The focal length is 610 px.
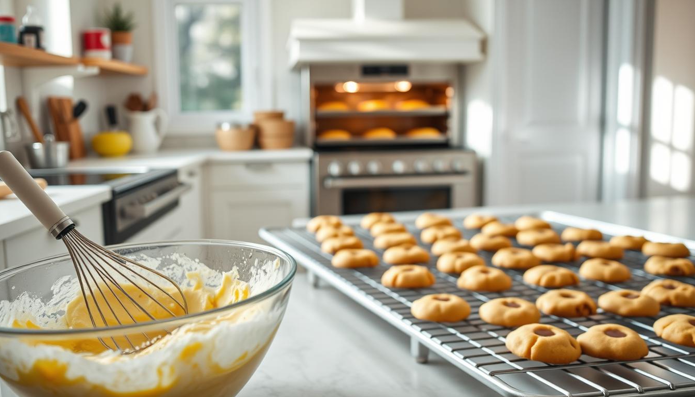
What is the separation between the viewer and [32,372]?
46 centimetres

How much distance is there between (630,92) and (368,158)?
4.94 ft

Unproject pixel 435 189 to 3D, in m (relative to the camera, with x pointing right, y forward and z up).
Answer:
(0.48, 3.33, 0.05)

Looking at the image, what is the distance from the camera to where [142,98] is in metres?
3.68

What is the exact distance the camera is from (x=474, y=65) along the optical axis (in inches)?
138

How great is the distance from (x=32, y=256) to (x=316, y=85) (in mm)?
2283

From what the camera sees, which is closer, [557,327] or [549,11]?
[557,327]

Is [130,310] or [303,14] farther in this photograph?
[303,14]

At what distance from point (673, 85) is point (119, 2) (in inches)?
126

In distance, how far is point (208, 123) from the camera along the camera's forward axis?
3.80 m

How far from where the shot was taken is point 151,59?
3.66 meters

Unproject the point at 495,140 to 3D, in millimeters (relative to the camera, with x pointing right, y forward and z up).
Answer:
(794, 3295, 309)

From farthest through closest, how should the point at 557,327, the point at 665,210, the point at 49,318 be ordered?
the point at 665,210
the point at 557,327
the point at 49,318

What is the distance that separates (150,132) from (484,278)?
2742 mm

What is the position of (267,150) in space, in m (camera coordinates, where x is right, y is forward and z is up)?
(-0.44, 3.41, 0.26)

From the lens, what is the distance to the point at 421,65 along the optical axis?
347cm

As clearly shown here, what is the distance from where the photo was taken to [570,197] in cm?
350

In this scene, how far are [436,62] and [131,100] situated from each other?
70.0 inches

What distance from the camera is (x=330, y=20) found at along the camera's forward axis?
3446mm

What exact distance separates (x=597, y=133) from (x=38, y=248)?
9.87 ft

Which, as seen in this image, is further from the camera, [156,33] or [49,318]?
[156,33]

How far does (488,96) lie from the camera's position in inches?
130

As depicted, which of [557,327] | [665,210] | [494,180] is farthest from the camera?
[494,180]
